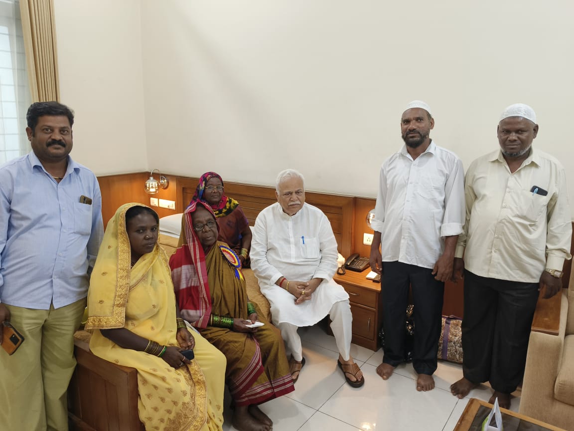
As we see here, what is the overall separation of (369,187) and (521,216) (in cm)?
126

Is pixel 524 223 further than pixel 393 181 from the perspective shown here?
No

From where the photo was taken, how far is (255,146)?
3875mm

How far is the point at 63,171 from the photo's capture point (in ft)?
6.25

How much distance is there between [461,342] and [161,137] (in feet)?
11.5

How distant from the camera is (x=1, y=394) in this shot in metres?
1.76

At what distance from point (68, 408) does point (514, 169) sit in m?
2.61

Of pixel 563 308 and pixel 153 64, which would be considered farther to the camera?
pixel 153 64

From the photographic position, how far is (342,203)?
3336 millimetres

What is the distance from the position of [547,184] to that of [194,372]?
6.49ft

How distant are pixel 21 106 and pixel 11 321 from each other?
2574 mm

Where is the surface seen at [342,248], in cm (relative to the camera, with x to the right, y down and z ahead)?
(45, 27, 344)

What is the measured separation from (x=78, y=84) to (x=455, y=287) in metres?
3.75

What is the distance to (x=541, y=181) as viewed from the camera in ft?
7.13

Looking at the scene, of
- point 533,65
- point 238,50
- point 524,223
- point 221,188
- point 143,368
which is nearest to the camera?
point 143,368

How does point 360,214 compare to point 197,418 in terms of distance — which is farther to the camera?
point 360,214

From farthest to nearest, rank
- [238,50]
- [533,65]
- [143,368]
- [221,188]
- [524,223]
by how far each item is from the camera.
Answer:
1. [238,50]
2. [221,188]
3. [533,65]
4. [524,223]
5. [143,368]

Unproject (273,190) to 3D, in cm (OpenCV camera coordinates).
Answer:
(-12, -22, 372)

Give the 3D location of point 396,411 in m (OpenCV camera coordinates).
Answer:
(0.61, 1.09, 2.36)

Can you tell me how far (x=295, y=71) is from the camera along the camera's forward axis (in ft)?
11.6

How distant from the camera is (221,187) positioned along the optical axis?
10.3ft

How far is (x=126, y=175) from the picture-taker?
450 cm

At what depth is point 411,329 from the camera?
9.35 feet
